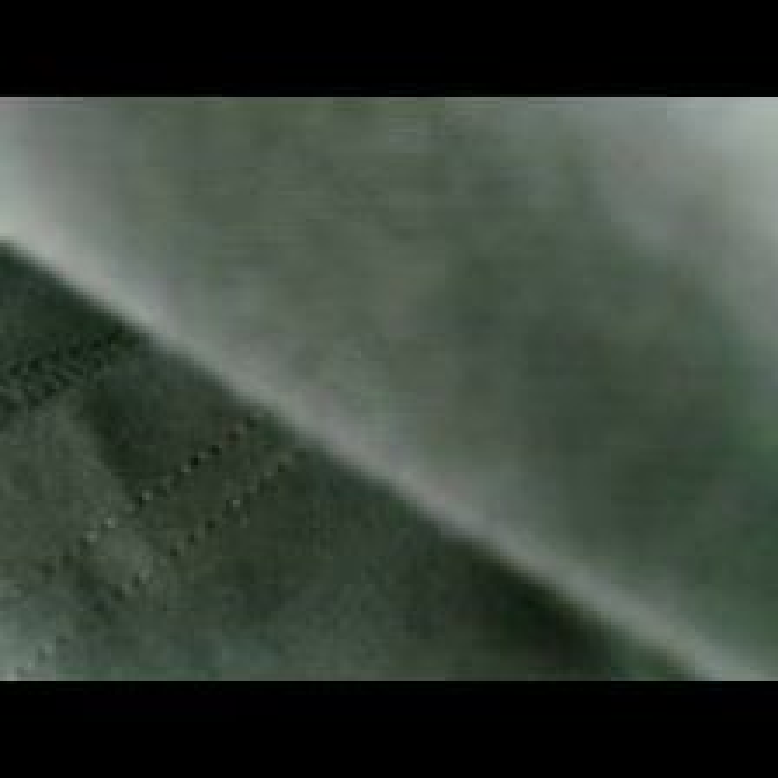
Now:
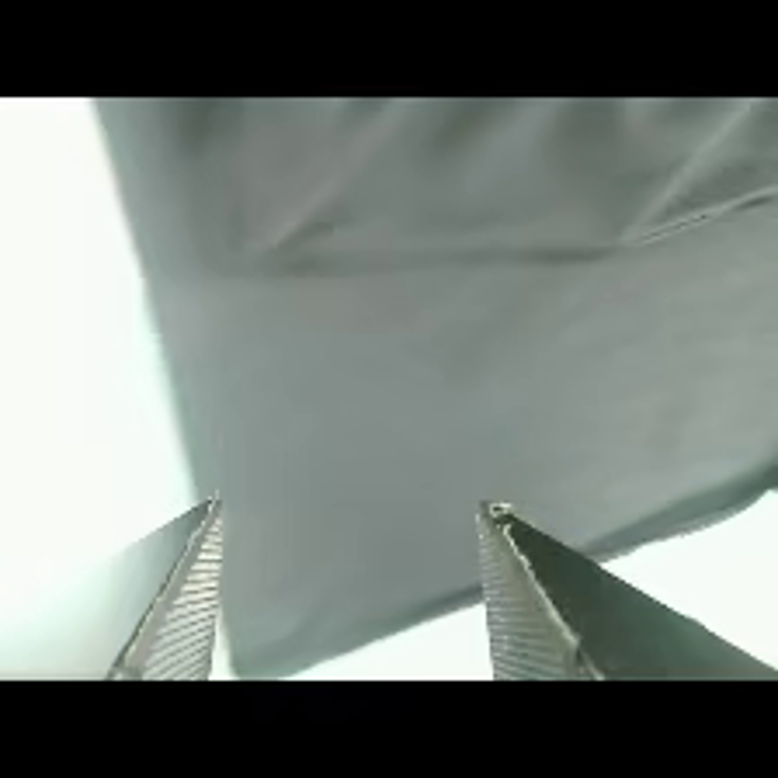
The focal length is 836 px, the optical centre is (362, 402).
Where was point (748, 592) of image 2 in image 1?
out of view
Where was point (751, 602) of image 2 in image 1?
out of view
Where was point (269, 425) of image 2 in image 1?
out of view
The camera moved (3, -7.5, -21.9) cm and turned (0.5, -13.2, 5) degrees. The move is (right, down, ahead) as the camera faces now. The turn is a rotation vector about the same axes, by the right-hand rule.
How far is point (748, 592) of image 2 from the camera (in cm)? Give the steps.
Match in image 1: out of view, so can't triangulate
Depth by eye ≈ 53.0 cm
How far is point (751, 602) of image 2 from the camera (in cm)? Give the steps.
Match in image 1: out of view, so can't triangulate
Depth by eye ≈ 54.0 cm
